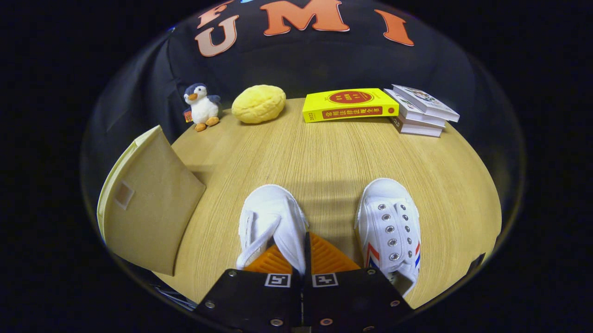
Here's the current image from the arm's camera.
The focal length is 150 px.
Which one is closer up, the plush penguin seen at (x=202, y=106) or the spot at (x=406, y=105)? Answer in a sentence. In this photo, of the plush penguin seen at (x=202, y=106) and the spot at (x=406, y=105), the one closer to the camera is the spot at (x=406, y=105).
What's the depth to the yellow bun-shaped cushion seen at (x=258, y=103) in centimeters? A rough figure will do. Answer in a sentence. Seen from the camera, the yellow bun-shaped cushion seen at (x=258, y=103) lies at a depth of 36 centimetres.
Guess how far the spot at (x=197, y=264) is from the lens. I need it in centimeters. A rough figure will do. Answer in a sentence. The camera sees the spot at (x=197, y=264) at a depth of 15 centimetres.
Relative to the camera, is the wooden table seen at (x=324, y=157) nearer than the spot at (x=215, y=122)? Yes.
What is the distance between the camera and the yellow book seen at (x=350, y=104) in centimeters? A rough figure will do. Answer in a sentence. The camera sees the yellow book seen at (x=350, y=104) at a depth of 34 centimetres.
